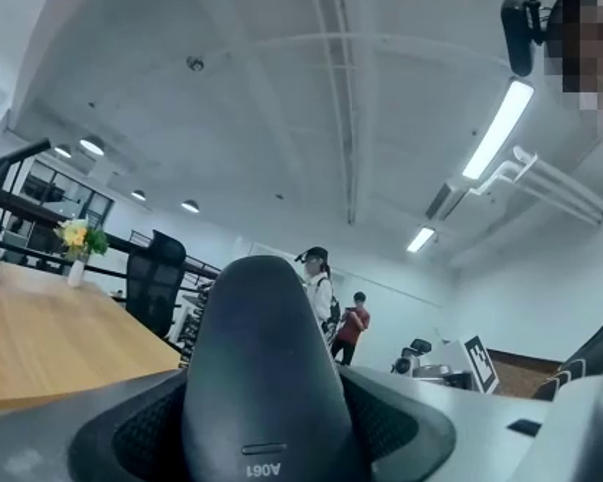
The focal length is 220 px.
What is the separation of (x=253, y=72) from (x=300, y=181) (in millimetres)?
2278

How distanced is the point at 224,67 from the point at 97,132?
3.720 meters

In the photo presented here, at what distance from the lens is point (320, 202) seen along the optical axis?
4972 mm

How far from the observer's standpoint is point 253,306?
0.338 ft

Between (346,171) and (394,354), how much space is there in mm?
3951

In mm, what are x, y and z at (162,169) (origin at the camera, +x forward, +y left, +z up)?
(4709, 3444, 1909)

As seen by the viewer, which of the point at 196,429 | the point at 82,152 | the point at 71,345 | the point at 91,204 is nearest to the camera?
the point at 196,429

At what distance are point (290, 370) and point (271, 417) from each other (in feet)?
0.071

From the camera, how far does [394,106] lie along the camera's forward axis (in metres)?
2.310

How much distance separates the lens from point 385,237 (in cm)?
520.1

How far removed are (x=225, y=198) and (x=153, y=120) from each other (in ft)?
8.540

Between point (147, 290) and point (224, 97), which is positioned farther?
point (224, 97)

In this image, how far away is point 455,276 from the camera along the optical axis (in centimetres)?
480.7

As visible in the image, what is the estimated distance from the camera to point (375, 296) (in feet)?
15.792

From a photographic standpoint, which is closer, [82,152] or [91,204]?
[82,152]

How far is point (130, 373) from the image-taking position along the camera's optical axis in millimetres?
378

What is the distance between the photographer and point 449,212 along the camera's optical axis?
269.8 centimetres

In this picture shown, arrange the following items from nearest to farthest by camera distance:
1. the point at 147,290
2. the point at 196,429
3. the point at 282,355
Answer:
1. the point at 196,429
2. the point at 282,355
3. the point at 147,290

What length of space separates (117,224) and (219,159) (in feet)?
12.371

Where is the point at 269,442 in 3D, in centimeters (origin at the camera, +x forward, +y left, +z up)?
(5.7, 0.9, -7.0)

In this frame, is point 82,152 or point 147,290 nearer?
point 147,290

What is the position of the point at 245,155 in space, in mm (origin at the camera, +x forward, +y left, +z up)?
(3911, 1008, 1648)

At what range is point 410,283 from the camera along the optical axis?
190.90 inches
